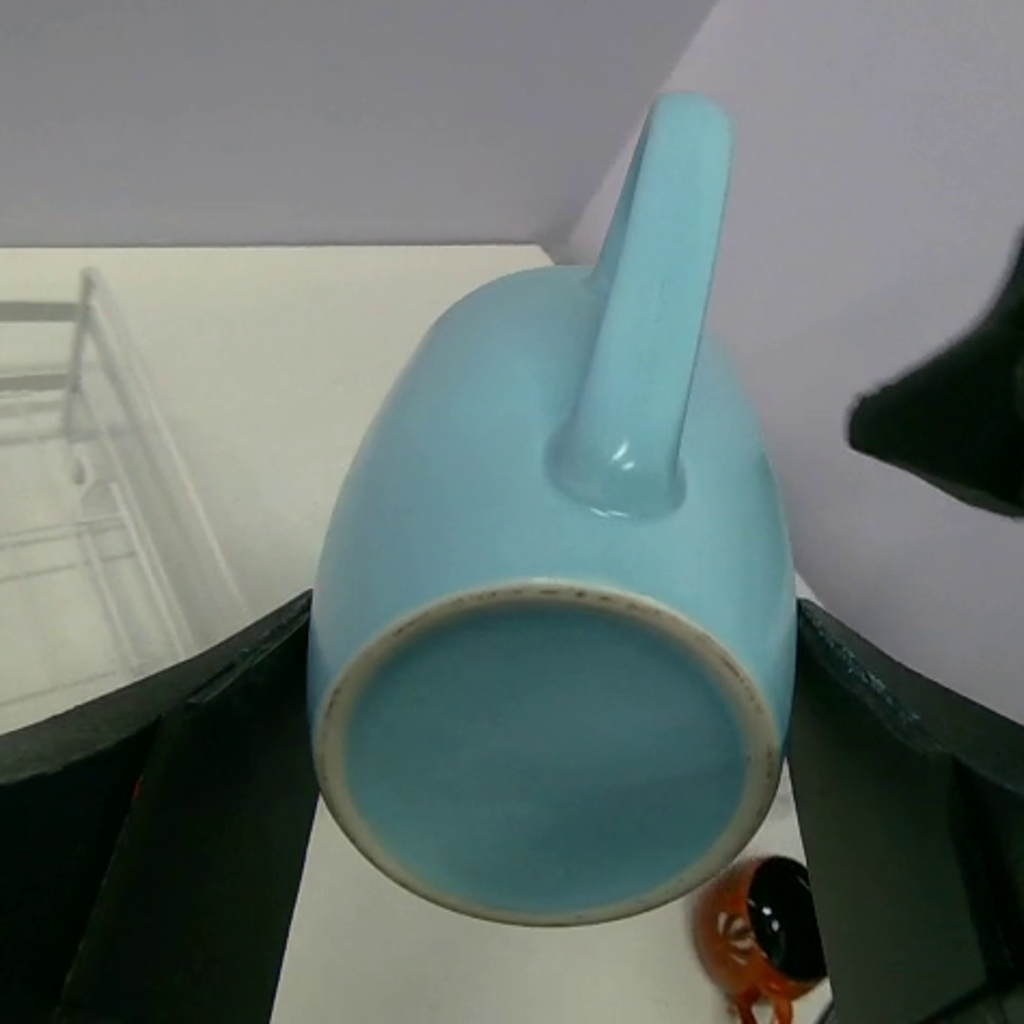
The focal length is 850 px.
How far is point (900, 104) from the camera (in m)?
0.700
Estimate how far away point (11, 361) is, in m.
0.508
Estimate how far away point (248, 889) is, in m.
0.105
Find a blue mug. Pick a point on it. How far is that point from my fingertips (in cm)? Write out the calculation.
Where the fingertips would meet: pixel (562, 612), depth ≈ 14.9 cm
Blue mug: pixel (552, 656), depth ≈ 9.9 cm
Ahead = object depth - fingertip depth = 9.9 - 14.9 = -5.0 cm
Right of the fingertips ≈ 0.1 cm
Down from the fingertips ≈ -0.1 cm
Total distance = √(ahead² + right² + down²) = √((-5.0)² + 0.1² + (-0.1)²) = 5.0 cm
